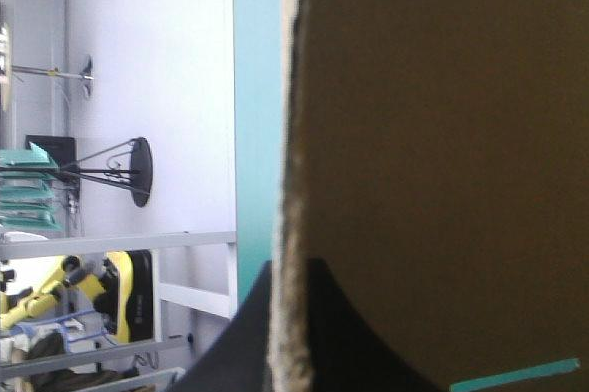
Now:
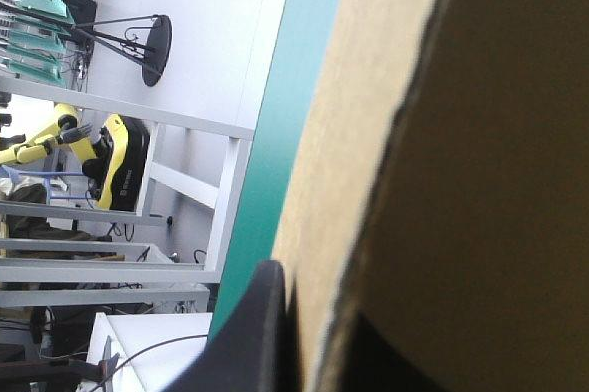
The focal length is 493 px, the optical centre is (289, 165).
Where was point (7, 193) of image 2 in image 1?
[26, 350]
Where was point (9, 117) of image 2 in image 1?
[13, 272]
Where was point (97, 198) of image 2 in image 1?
[114, 332]
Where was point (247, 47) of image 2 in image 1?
[224, 151]
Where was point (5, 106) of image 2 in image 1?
[7, 263]
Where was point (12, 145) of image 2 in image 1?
[21, 300]
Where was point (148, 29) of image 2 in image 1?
[128, 154]
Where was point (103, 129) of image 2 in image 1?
[106, 261]
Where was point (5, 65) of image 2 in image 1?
[0, 224]
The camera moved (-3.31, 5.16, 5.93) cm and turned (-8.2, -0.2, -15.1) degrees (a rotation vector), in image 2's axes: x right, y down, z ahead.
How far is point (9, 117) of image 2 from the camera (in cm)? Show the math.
Same point in image 1: (13, 272)
Lens distortion: small
Without the rotation = (13, 272) rotated by (8.2, 0.2, 15.1) degrees = (9, 127)
Parallax in y = 127 − 117 = 10 px
Pixels from centre = 127 − 165 = -38 px
Depth = (focal length × move down − pixels from centre × move ahead) / parallax = (493 × 5.16 − (-38) × 5.93) / 10 = (2543.88 − (-225.34)) / 10 = 2769.22 / 10 = 276.9 cm
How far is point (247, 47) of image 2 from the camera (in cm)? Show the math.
Same point in image 1: (224, 151)
Lens distortion: small
Without the rotation = (224, 151) rotated by (8.2, 0.2, 15.1) degrees = (240, 64)
Parallax in y = 64 − 47 = 17 px
Pixels from centre = 64 − 165 = -101 px
Depth = (focal length × move down − pixels from centre × move ahead) / parallax = (493 × 5.16 − (-101) × 5.93) / 17 = (2543.88 − (-598.93)) / 17 = 3142.81 / 17 = 184.9 cm
